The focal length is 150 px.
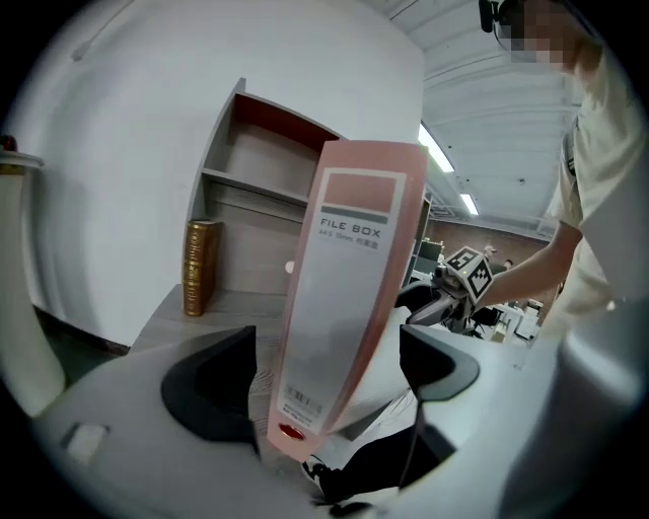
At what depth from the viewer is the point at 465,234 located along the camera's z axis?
3.592 m

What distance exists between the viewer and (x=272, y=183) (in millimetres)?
445

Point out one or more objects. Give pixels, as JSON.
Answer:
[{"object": "pink box", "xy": [343, 314]}]

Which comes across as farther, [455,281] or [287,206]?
[287,206]

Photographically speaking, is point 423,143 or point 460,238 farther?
point 460,238

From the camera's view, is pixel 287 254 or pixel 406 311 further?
pixel 406 311

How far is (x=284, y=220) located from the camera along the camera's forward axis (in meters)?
0.491

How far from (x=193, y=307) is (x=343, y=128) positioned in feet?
2.503

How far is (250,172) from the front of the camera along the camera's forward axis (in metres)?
0.405

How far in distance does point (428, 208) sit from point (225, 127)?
2.829ft

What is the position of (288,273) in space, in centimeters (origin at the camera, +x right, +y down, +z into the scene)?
(-13.9, 6.4, 54.9)

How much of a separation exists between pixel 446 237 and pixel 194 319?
5677 millimetres

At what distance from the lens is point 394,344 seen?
0.408 meters

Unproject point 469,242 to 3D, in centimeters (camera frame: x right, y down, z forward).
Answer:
(414.8, -38.1, 349.5)

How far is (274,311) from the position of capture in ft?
1.423

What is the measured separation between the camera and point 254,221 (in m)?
0.448

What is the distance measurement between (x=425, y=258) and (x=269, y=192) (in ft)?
9.039

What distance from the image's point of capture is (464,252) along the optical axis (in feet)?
0.798
